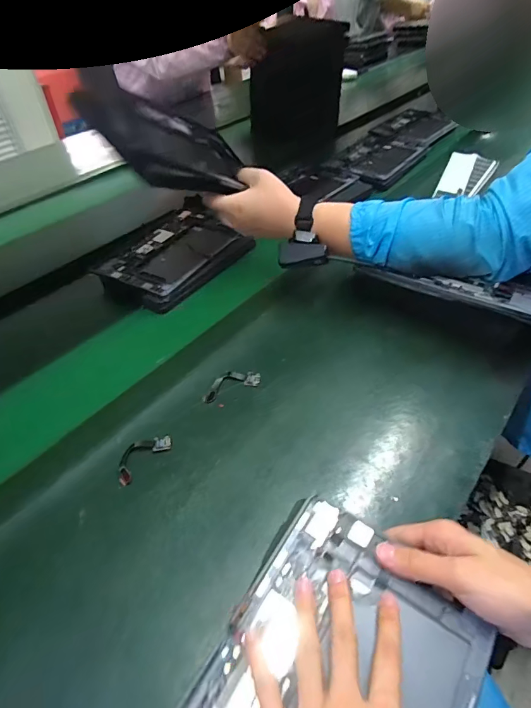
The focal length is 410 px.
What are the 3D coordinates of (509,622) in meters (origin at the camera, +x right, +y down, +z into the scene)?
(0.172, 0.190, 0.291)

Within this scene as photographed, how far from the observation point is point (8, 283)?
119.0 centimetres

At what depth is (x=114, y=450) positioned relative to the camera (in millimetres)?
476

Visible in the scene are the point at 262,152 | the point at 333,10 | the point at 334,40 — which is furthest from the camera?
the point at 333,10

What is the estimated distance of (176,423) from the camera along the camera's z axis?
50.7 cm

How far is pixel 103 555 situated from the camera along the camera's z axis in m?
0.395

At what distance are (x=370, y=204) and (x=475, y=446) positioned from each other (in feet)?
1.132

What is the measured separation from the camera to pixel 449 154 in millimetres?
1047

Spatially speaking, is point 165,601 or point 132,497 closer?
point 165,601

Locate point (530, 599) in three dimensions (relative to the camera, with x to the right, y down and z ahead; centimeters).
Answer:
(18.2, 16.9, 28.4)

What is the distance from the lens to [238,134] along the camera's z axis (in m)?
1.286

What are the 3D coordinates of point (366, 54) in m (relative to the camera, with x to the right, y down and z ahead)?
(0.438, -1.291, 1.778)

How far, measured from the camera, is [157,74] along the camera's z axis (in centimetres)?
124.7

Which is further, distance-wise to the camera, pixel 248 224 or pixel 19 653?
pixel 248 224

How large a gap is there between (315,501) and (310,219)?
0.393 meters

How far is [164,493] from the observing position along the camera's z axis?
0.435 metres

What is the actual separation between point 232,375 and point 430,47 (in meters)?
0.852

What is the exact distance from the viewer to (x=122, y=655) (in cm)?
34.0

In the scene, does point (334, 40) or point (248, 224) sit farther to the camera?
point (334, 40)

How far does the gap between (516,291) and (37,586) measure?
0.638 m

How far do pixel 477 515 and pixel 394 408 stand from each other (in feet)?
1.368

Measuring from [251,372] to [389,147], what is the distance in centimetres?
82.2

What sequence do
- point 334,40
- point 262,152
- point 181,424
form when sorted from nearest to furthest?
point 181,424, point 334,40, point 262,152
